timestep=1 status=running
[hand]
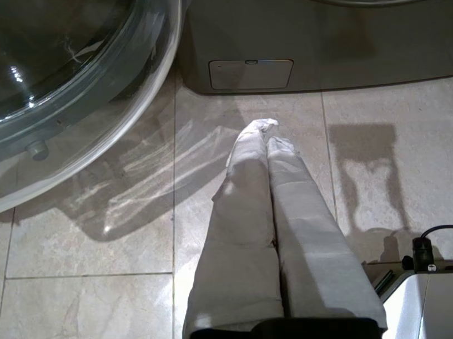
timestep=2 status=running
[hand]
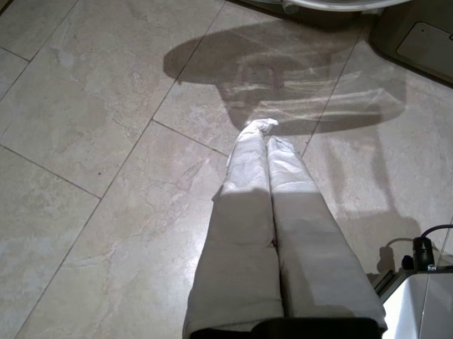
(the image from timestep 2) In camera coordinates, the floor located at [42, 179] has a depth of 30.3 inches.
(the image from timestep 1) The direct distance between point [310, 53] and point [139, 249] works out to 19.7 inches.
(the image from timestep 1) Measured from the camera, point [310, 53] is 25.8 inches away.
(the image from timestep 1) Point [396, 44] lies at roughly 25.7 inches from the camera.
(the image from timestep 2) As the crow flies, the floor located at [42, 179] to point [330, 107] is 25.5 inches.
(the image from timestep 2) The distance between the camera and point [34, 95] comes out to 32.4 inches.
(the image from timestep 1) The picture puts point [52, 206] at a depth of 29.6 inches.
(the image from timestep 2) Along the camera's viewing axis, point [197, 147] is 30.9 inches out.
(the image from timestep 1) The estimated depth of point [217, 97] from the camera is 32.2 inches.
